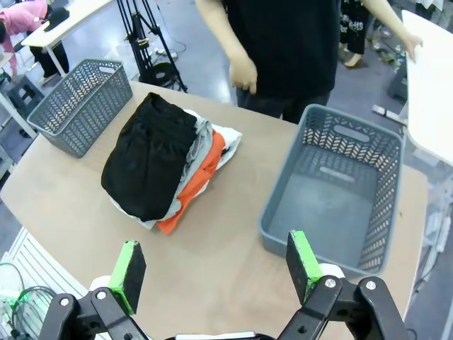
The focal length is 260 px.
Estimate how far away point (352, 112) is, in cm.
181.0
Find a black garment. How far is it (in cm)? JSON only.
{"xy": [149, 159], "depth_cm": 44.8}
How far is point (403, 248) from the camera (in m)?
0.45
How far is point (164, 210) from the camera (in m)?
0.47
